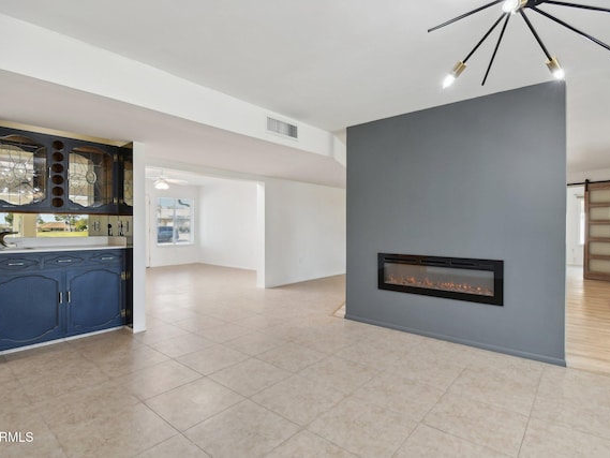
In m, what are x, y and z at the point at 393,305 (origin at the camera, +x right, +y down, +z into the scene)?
(1.17, 1.00, 4.32)

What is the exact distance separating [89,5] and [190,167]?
11.8 ft

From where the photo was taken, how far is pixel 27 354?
3.43 meters

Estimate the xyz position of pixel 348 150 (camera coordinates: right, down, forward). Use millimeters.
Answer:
(628, -1126, 4712)

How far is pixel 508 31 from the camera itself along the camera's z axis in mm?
2424

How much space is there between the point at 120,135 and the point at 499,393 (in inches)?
185

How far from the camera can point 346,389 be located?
9.02ft

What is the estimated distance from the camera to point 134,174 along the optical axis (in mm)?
4213

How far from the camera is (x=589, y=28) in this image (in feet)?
7.84

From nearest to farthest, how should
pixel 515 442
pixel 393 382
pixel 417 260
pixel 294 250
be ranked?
pixel 515 442, pixel 393 382, pixel 417 260, pixel 294 250

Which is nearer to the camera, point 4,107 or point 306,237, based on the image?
point 4,107

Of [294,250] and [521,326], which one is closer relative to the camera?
[521,326]

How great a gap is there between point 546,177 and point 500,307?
1418 mm

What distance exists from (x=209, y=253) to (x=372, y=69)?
943 centimetres

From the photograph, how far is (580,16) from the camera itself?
7.37ft

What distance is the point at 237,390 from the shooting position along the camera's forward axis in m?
2.72

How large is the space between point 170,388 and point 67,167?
2970mm

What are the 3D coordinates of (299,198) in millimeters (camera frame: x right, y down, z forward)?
(-138, -745, 8092)

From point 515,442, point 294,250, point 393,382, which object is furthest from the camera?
point 294,250

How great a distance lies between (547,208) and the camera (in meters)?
3.32

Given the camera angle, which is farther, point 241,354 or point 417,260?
point 417,260

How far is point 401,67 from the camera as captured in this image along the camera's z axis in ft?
9.61

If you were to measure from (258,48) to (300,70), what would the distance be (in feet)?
1.62
